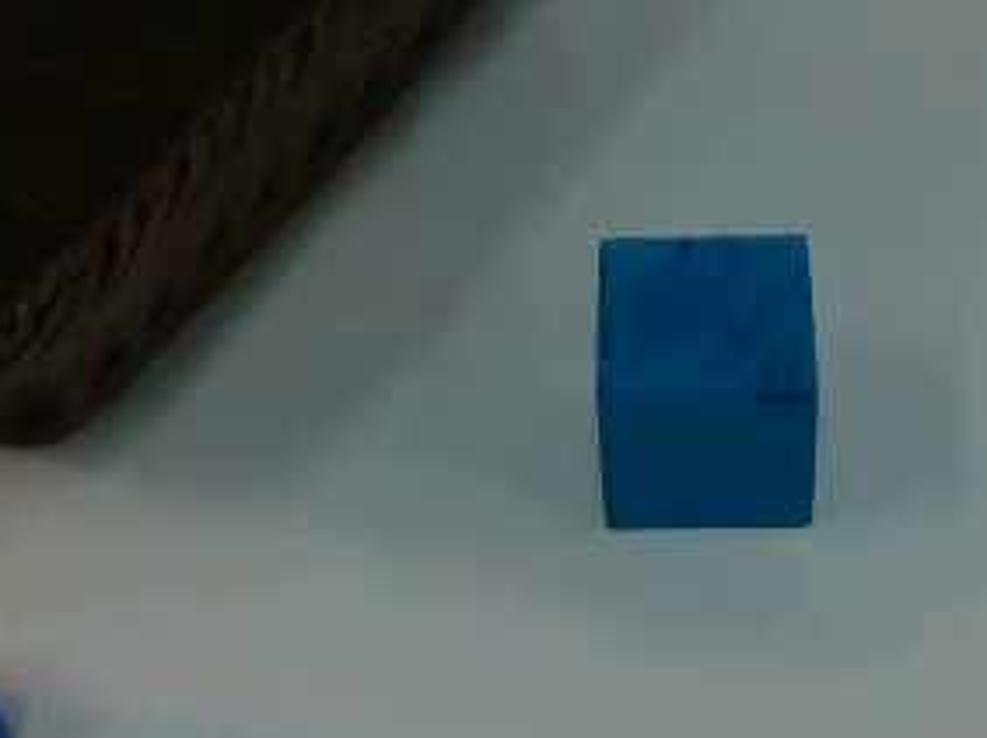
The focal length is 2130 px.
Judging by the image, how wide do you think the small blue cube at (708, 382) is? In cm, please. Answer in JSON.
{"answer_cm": 4.8}
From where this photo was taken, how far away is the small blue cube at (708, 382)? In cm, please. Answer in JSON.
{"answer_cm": 46.8}
